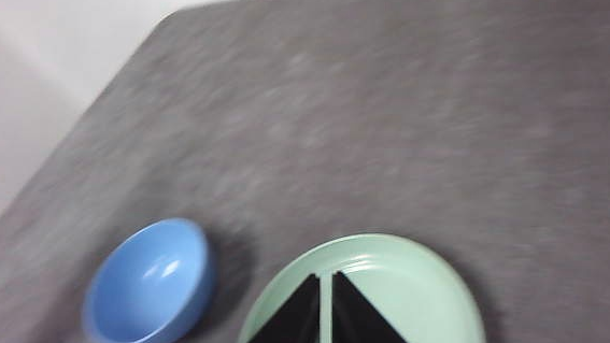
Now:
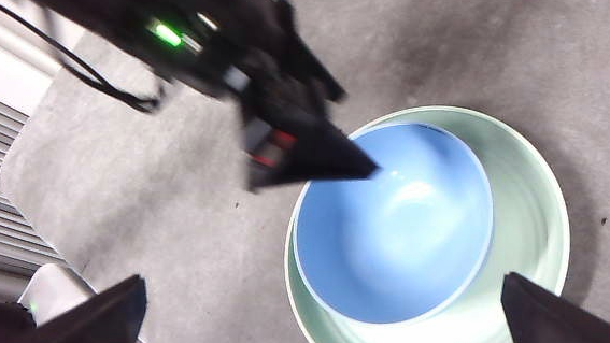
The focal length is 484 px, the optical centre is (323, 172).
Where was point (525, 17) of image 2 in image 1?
[414, 167]
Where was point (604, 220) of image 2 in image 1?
[500, 314]
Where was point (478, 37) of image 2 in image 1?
[381, 183]
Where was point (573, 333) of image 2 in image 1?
on the gripper
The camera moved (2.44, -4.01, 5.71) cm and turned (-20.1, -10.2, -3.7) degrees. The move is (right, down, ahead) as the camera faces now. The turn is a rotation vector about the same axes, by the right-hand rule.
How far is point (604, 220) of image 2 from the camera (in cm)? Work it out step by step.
Match in image 1: (500, 314)
Lens distortion: small
Without the rotation = (500, 314) rotated by (20.1, 10.2, 3.7) degrees = (591, 159)
Disparity in y = 159 - 220 = -61 px
Pixels from centre = 159 - 172 = -13 px
Depth = (focal length * move down - pixels from centre * move ahead) / disparity = (484 * (-4.01) - (-13) * 5.71) / (-61) = (-1940.84 - (-74.23)) / (-61) = -1866.61 / (-61) = 30.6 cm
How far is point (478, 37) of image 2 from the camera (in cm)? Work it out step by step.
Match in image 1: (381, 183)
Lens distortion: small
Without the rotation = (381, 183) rotated by (20.1, 10.2, 3.7) degrees = (483, 11)
Disparity in y = 11 - 37 = -26 px
Pixels from centre = 11 - 172 = -161 px
Depth = (focal length * move down - pixels from centre * move ahead) / disparity = (484 * (-4.01) - (-161) * 5.71) / (-26) = (-1940.84 - (-919.31)) / (-26) = -1021.53 / (-26) = 39.3 cm
